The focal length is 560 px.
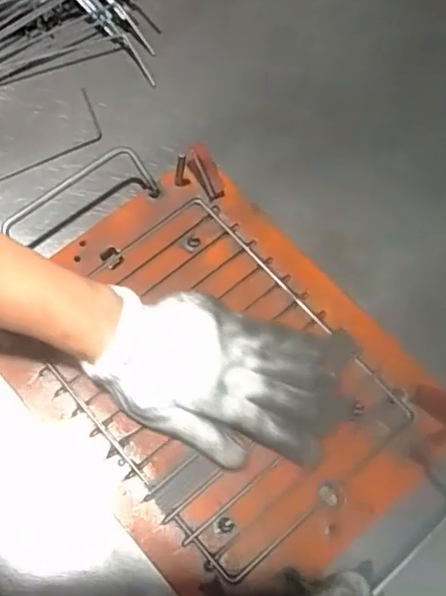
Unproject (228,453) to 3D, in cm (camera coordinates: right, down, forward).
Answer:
(0.4, 10.8, 37.4)

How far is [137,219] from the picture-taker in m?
0.462

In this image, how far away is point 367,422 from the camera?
0.414 meters

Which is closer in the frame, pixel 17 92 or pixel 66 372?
pixel 66 372

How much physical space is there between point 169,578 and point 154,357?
151mm

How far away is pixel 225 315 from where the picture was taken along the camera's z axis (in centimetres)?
40.6

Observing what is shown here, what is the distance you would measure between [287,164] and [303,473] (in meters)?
0.278

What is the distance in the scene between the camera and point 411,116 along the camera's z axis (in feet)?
1.824

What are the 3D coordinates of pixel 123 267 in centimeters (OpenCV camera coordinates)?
(-8.0, -2.3, 44.6)

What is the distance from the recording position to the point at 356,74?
0.569 metres

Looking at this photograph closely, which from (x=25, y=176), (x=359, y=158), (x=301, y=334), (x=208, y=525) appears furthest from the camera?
(x=359, y=158)

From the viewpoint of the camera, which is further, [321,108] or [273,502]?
[321,108]

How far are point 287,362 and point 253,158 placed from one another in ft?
0.696

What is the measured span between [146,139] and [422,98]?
25.0 centimetres

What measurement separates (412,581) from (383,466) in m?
0.079

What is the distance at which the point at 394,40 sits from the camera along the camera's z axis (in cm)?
59.0

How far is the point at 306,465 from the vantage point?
393 millimetres

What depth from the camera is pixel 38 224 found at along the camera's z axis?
460mm

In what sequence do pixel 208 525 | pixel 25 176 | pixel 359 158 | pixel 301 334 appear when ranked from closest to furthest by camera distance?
pixel 208 525 < pixel 301 334 < pixel 25 176 < pixel 359 158

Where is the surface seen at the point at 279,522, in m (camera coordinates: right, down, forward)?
(0.039, 0.158, 0.378)

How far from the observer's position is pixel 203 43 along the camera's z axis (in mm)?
571

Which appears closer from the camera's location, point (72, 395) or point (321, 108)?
point (72, 395)
